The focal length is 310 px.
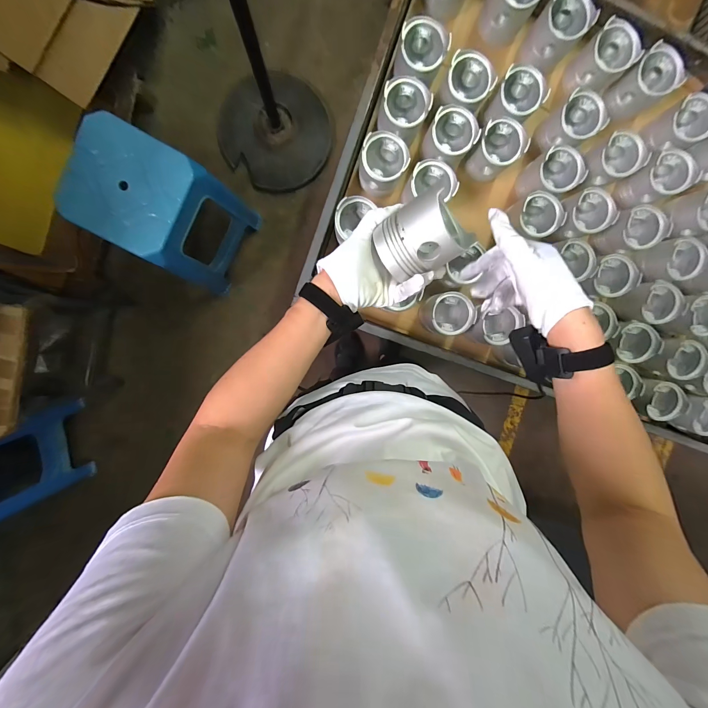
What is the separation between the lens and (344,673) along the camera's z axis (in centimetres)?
13.4

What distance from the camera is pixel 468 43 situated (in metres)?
0.611

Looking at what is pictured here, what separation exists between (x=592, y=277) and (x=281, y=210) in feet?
3.411

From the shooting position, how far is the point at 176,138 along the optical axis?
124.2cm

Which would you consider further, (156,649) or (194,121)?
(194,121)

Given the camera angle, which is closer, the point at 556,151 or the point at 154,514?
the point at 154,514

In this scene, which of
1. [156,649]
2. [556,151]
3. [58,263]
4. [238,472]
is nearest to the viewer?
[156,649]

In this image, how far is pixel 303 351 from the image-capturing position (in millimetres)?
363

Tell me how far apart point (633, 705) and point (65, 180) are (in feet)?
3.839

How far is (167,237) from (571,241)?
36.24 inches

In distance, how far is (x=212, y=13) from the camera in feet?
3.603

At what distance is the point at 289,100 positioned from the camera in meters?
1.059

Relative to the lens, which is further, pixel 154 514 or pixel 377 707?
pixel 154 514

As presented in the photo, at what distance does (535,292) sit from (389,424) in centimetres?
21.7

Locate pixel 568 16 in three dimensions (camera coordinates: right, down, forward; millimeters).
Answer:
(397, -624, 564)

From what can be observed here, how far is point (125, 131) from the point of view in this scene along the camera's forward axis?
74.4 centimetres

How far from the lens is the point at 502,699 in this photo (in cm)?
13.0

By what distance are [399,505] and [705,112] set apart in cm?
90.5

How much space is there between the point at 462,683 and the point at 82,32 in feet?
4.824

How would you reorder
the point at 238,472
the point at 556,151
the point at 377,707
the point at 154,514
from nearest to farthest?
the point at 377,707
the point at 154,514
the point at 238,472
the point at 556,151

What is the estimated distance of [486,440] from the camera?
345 millimetres

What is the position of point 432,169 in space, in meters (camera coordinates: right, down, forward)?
(0.148, -0.346, 0.572)

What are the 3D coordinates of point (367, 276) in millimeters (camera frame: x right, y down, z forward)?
(18, -95, 377)
